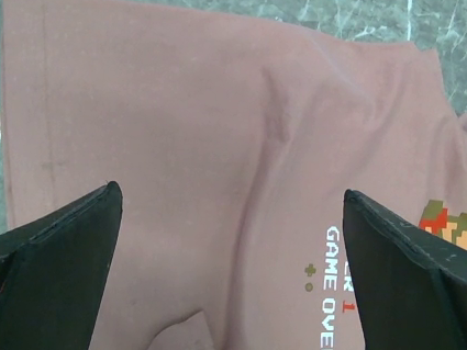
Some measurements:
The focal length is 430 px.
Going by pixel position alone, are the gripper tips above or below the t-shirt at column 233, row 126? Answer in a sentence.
The gripper tips appear below the t-shirt at column 233, row 126 in the photo.
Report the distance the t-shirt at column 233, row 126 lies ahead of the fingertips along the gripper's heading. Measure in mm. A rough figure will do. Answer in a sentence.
The axial distance from the jaws to the t-shirt is 156 millimeters.
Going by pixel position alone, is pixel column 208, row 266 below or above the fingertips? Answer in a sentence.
Pixel column 208, row 266 appears below the fingertips in the image.
